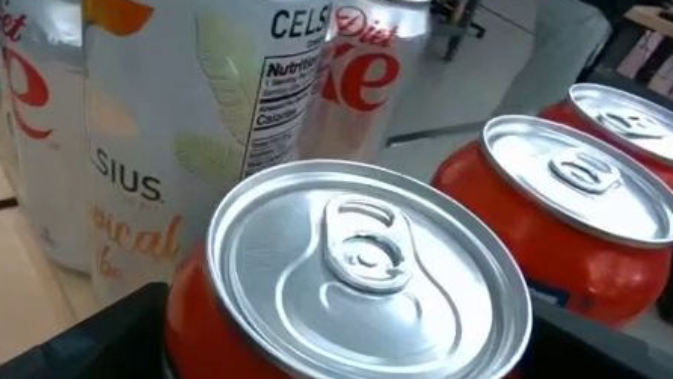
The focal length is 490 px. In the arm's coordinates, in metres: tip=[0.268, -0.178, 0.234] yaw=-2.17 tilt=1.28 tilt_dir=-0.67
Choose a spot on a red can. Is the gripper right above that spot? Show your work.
Red can: pixel (584, 215)
Spot straight below the gripper: (339, 308)
Error right in the image ≈ 0.053 m
Error up in the image ≈ 0.016 m
Image right, in the arm's axes = (cos(yaw), sin(yaw)) = (cos(-2.17), sin(-2.17)) = (-0.564, -0.826)
Image up, in the arm's axes = (-sin(yaw), cos(yaw)) = (0.826, -0.564)
Move = error right · image right + error up · image up = 0.053 · (-0.564, -0.826) + 0.016 · (0.826, -0.564) = (-0.017, -0.053) m
Target = tip + move = (0.268, -0.178) + (-0.017, -0.053) = (0.251, -0.231) m
Distance to move = √((-0.017)² + (-0.053)²) = 0.056 m
Lined up (within 0.02 m)? 0.056 ≥ 0.02, so no
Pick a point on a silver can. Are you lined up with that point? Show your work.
Silver can: pixel (38, 17)
Spot straight below the gripper: (339, 308)
Error right in the image ≈ -0.092 m
Error up in the image ≈ 0.076 m
Image right, in the arm's axes = (cos(yaw), sin(yaw)) = (cos(-2.17), sin(-2.17)) = (-0.564, -0.826)
Image up, in the arm's axes = (-sin(yaw), cos(yaw)) = (0.826, -0.564)
Move = error right · image right + error up · image up = -0.092 · (-0.564, -0.826) + 0.076 · (0.826, -0.564) = (0.115, 0.033) m
Target = tip + move = (0.268, -0.178) + (0.115, 0.033) = (0.383, -0.145) m
Distance to move = √(0.115² + 0.033²) = 0.120 m
Lined up (within 0.02 m)? 0.120 ≥ 0.02, so no
